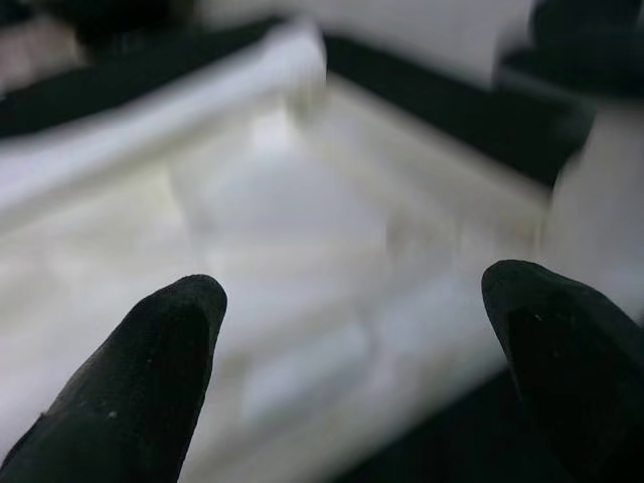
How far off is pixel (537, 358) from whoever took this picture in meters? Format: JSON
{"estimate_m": 0.08}

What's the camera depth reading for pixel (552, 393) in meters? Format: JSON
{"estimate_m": 0.07}

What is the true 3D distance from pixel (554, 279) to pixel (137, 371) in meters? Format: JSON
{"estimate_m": 0.08}

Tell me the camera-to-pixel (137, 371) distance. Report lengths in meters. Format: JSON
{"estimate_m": 0.06}

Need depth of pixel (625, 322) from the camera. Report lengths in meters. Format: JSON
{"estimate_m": 0.06}

